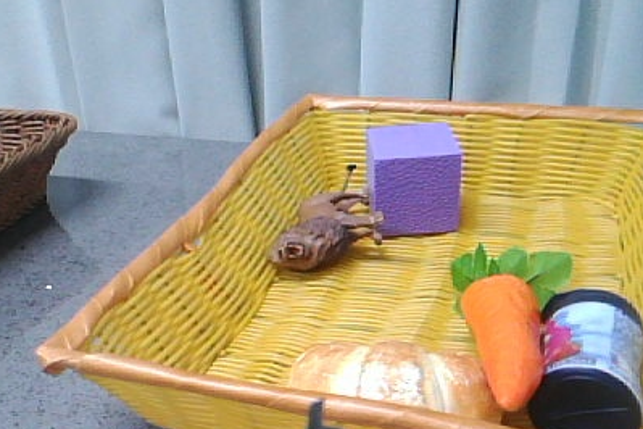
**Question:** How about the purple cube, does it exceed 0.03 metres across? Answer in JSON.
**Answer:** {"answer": true}

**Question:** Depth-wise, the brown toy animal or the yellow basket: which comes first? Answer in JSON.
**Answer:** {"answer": "yellow basket"}

